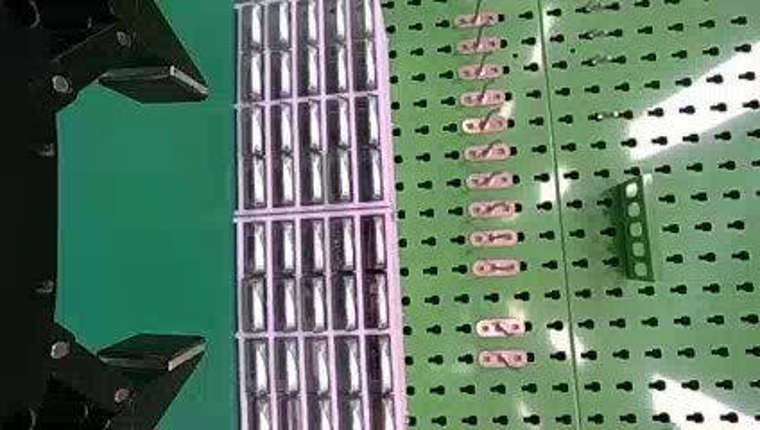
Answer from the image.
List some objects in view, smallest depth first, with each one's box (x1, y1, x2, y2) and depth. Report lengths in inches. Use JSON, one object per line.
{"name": "pink compartment organizer", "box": [235, 0, 407, 430], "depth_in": 20.4}
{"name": "green metal pegboard", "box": [385, 0, 760, 430], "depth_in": 25.1}
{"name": "metal pegboard hook", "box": [590, 109, 635, 122], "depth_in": 26.1}
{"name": "metal pegboard hook", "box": [466, 172, 514, 190], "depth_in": 26.5}
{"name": "metal pegboard hook", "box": [581, 54, 626, 66], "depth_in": 26.6}

